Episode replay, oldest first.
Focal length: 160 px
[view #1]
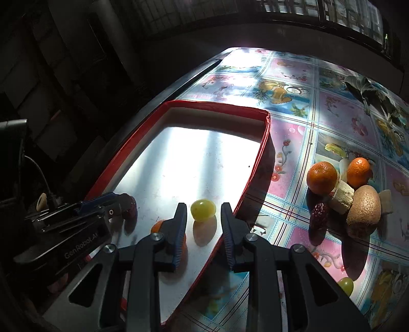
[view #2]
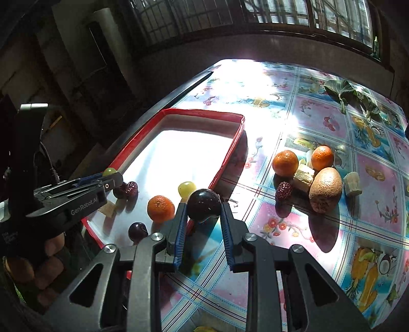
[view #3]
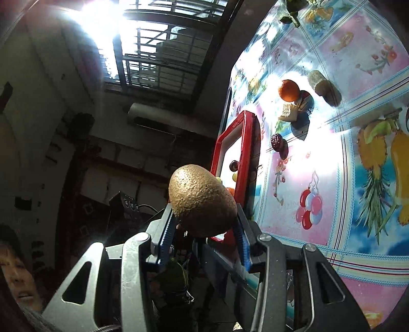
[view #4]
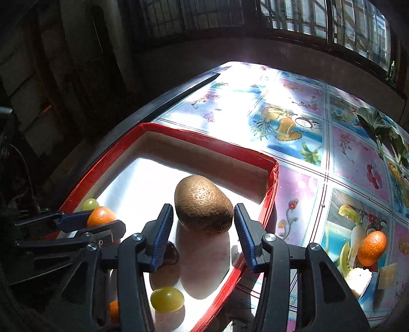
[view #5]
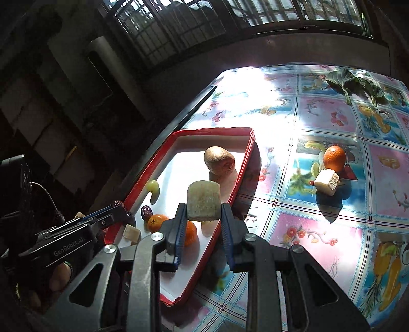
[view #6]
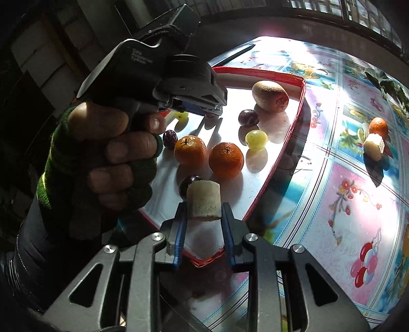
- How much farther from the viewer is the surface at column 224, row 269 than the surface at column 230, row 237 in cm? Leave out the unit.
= 3.7
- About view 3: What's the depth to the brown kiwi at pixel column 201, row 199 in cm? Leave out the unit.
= 9.5
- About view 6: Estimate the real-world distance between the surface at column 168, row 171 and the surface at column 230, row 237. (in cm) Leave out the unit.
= 13.6
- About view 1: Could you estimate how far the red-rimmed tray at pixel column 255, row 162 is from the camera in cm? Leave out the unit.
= 15.5
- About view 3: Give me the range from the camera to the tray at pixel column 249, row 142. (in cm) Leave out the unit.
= 31.4
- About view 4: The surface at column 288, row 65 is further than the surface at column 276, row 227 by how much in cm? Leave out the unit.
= 70.5
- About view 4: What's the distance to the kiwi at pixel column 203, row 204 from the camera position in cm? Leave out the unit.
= 11.1
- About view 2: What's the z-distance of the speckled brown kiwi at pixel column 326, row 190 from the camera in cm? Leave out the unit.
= 13.0
